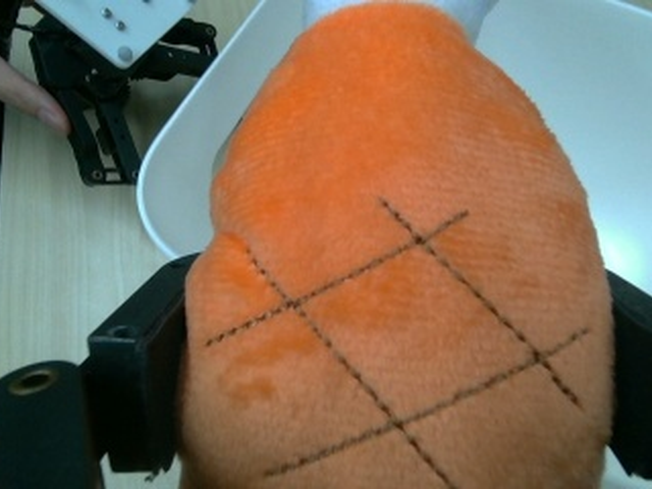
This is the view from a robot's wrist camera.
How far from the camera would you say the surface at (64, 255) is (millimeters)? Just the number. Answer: 304
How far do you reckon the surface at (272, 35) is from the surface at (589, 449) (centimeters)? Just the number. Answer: 21.2
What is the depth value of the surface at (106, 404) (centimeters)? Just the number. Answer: 6.6
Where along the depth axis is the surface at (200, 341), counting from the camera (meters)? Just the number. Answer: 0.065
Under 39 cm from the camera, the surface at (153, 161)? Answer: yes
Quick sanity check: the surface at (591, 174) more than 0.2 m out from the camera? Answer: yes
